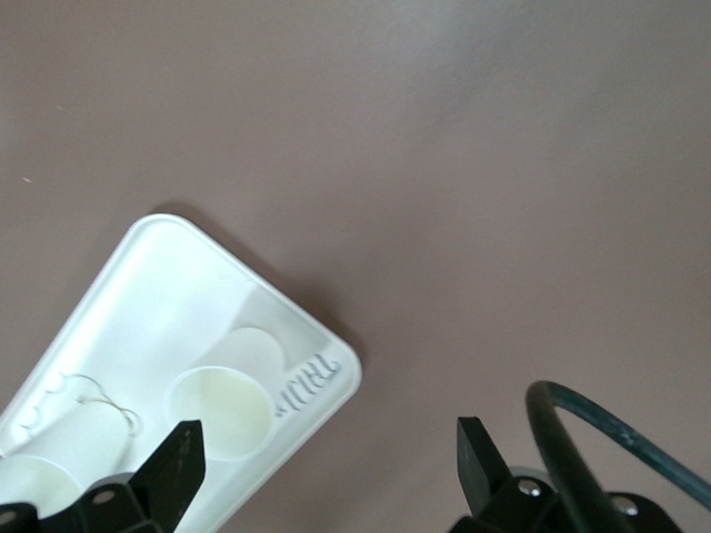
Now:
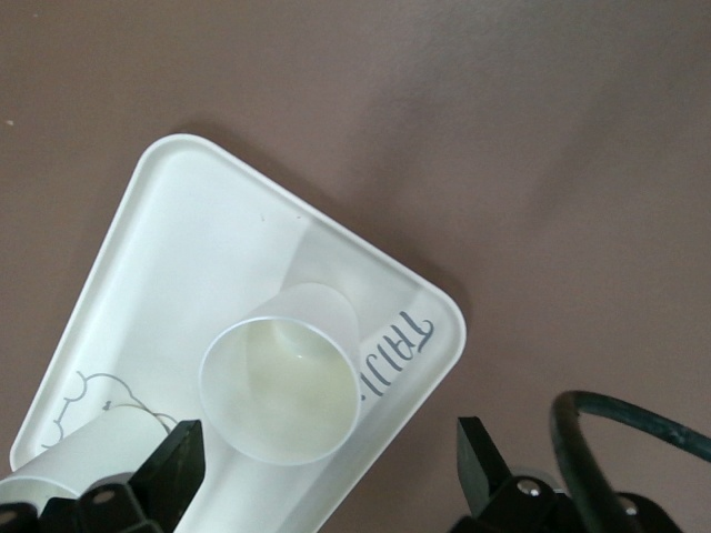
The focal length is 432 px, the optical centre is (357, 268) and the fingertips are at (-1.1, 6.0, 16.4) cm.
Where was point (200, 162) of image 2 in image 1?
[178, 235]
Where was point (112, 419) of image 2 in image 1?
[87, 411]
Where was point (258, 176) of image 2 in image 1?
[221, 251]
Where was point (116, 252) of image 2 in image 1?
[102, 290]
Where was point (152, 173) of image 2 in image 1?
[140, 238]
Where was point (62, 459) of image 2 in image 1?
[49, 443]
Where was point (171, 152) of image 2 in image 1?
[156, 225]
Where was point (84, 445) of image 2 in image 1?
[66, 432]
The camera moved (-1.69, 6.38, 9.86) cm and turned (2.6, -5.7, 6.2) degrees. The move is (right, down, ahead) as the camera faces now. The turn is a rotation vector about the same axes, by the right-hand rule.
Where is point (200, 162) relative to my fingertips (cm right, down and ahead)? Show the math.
Match in image 1: (178, 235)
Lens distortion: small
With the camera's turn undone = (178, 235) rotated by (-2.6, 5.7, -6.2) degrees = (225, 272)
Shift in y = 272 - 162 = 110 px
Pixels from centre = 272 - 268 = 4 px
Depth = (focal length * move down - pixels from centre * move ahead) / shift = (432 * 6.38 - 4 * 9.86) / 110 = (2756.16 - 39.44) / 110 = 2716.72 / 110 = 24.7 cm
Right of the camera = (x - centre x) * depth / focal length = (200 - 357) * 24.7 / 432 = -9.0 cm
Down from the camera = (y - centre y) * depth / focal length = (162 - 268) * 24.7 / 432 = -6.1 cm
Offset = (right, down, depth) - fingertips = (-9.0, -6.1, 24.7) - (-1.1, 6.0, 16.4) = (-7.9, -12.1, 8.3) cm
Between the fingers? no
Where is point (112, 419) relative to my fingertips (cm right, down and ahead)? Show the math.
Match in image 1: (87, 411)
Lens distortion: small
With the camera's turn undone = (87, 411) rotated by (-2.6, 5.7, -6.2) degrees = (156, 450)
Shift in x = 156 - 112 = 44 px
Pixels from centre = 156 - 357 = -201 px
Depth = (focal length * move right - pixels from centre * move ahead) / shift = (432 * (-1.69) - (-201) * 9.86) / 44 = (-730.08 - (-1981.86)) / 44 = 1251.78 / 44 = 28.4 cm
Right of the camera: about -16.3 cm
Down from the camera: about 10.1 cm
Offset = (right, down, depth) - fingertips = (-16.3, 10.1, 28.4) - (-1.1, 6.0, 16.4) = (-15.2, 4.1, 12.0) cm
Between the fingers? no
